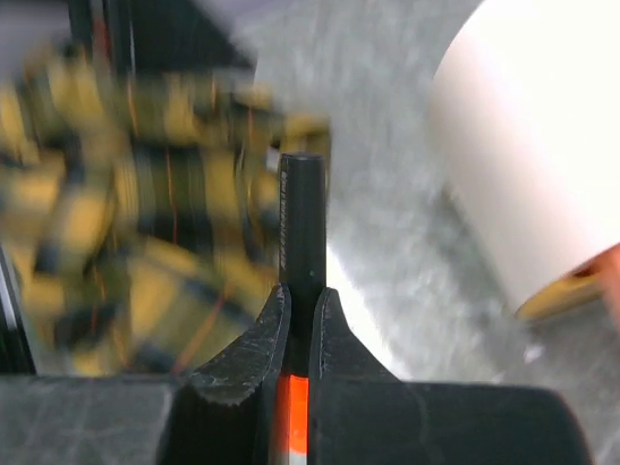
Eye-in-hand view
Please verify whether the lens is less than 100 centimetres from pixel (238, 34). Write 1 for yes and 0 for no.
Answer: 1
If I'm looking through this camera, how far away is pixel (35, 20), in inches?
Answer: 19.8 inches
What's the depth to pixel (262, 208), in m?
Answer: 0.424 metres
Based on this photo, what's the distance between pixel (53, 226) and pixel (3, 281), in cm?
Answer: 9.7 centimetres
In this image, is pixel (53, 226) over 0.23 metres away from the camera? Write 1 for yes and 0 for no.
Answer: 1
